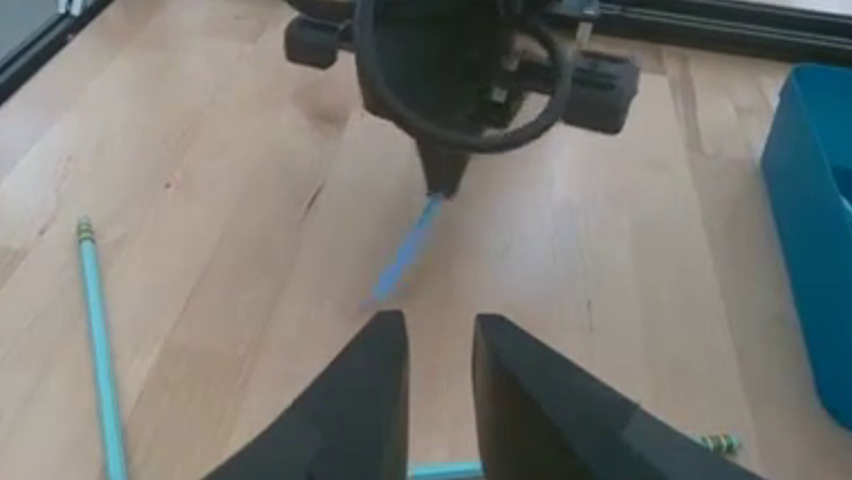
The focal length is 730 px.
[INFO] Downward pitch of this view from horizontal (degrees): 42°
